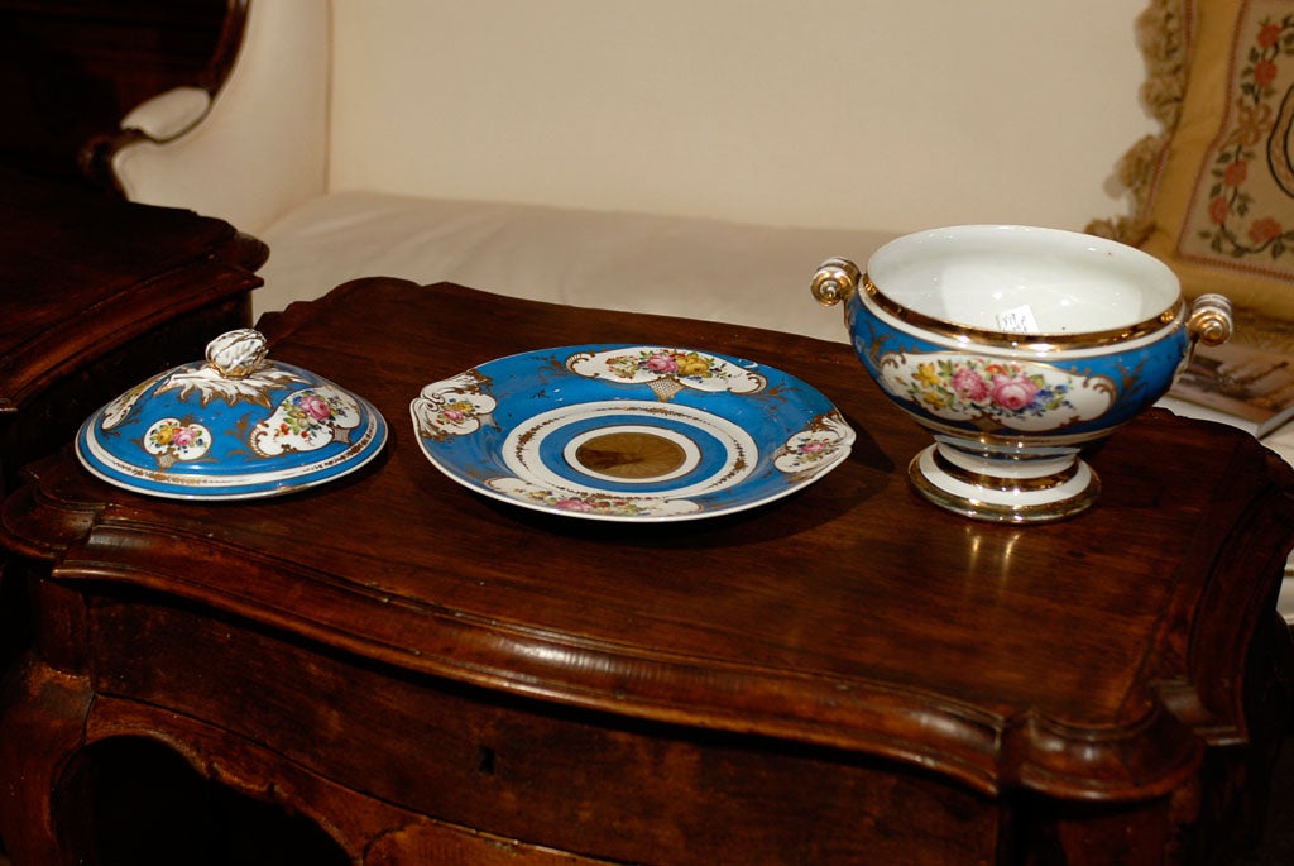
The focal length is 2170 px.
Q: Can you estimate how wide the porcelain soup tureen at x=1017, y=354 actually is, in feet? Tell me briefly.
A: Around 0.8 ft, I'd say.
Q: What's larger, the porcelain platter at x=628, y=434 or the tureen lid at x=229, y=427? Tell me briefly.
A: The porcelain platter, in real size.
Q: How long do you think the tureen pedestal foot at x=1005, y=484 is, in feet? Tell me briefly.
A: Looks like 0.4 ft.
